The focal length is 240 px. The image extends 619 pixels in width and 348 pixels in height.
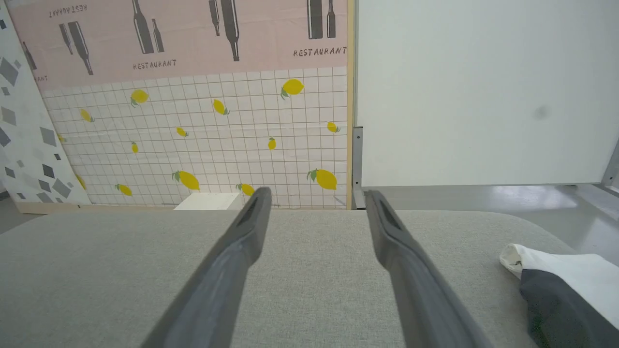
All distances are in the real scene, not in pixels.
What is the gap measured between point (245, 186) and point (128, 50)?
0.652 meters

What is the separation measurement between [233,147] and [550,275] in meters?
0.918

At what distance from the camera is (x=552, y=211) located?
0.999 metres

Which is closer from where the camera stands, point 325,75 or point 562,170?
point 325,75

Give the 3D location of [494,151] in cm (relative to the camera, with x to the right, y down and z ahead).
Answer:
(79.8, -9.7, 100.5)

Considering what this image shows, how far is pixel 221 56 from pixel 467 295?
90.6cm

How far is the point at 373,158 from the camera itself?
3.533 ft

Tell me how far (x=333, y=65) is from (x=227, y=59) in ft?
1.197

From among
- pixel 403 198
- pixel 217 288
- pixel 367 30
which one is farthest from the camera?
pixel 403 198

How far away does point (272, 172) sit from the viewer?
37.92 inches

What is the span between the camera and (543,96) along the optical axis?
35.40 inches

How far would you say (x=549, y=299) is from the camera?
0.203 metres

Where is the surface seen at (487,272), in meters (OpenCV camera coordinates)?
(0.215, 0.120, 0.281)

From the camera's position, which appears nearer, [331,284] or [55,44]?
[331,284]

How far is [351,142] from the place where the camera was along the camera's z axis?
2.860ft

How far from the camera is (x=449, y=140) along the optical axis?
3.307ft

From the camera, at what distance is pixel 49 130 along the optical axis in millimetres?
989

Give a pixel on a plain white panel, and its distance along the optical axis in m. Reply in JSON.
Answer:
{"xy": [483, 92], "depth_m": 0.919}
